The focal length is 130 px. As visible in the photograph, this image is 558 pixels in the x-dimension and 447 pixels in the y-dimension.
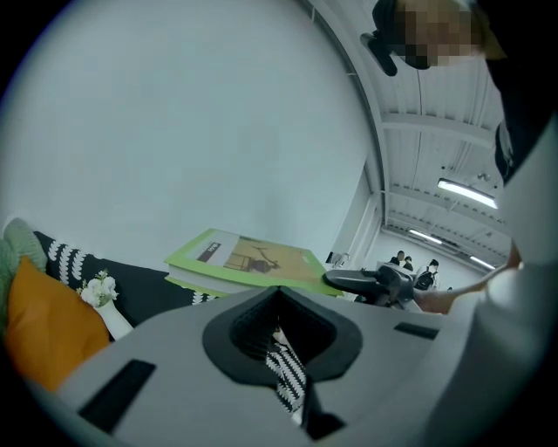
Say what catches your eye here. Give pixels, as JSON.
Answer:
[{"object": "book", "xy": [248, 262]}]

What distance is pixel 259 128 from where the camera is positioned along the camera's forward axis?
54.8cm

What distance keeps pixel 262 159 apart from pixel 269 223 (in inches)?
14.07

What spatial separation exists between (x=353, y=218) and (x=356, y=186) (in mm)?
1021

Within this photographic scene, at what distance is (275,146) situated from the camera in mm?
633

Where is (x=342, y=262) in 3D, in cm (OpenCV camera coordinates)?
(87.4, 53.3, 166.9)

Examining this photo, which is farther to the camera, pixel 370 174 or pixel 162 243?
pixel 370 174

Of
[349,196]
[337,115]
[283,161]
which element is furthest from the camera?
[349,196]

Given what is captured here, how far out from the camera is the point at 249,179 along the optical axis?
0.60 m

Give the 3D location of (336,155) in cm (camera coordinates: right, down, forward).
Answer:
(51.0, -60.5, 103.8)

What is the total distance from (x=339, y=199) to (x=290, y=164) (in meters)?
0.80

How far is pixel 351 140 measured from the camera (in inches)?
46.04

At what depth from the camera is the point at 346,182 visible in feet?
4.28

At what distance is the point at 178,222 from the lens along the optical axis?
0.45m

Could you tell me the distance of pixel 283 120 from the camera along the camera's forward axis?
61.4 centimetres

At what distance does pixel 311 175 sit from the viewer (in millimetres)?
890

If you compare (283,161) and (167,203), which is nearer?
(167,203)

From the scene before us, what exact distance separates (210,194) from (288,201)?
18.10 inches
